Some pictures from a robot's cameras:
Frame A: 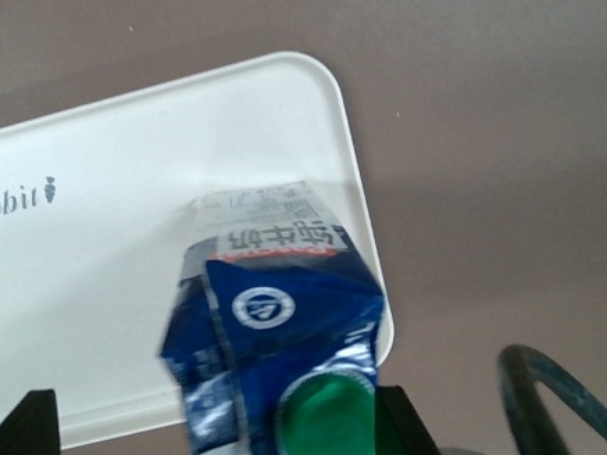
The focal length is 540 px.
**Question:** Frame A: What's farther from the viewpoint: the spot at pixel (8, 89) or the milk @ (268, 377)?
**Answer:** Of the two, the spot at pixel (8, 89) and the milk @ (268, 377), the farther is the spot at pixel (8, 89).

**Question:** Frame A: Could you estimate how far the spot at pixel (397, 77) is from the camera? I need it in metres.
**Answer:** The depth of the spot at pixel (397, 77) is 0.34 m.

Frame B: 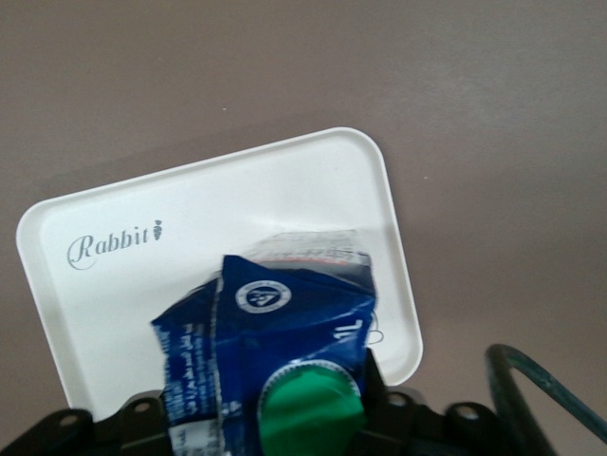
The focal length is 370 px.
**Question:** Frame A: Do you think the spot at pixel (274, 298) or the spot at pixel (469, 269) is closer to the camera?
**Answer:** Comparing the spot at pixel (274, 298) with the spot at pixel (469, 269), the nearer to the camera is the spot at pixel (274, 298).

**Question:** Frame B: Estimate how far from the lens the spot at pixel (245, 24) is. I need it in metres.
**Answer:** From the look of it, the spot at pixel (245, 24) is 0.29 m from the camera.

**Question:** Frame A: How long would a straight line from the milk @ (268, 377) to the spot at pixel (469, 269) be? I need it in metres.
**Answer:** In the real scene, the milk @ (268, 377) and the spot at pixel (469, 269) are separated by 0.24 m, point to point.

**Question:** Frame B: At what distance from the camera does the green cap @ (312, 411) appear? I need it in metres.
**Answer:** The distance between the camera and the green cap @ (312, 411) comes out to 0.11 m.

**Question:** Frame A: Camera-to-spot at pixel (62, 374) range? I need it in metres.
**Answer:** The distance from the camera to the spot at pixel (62, 374) is 0.36 m.

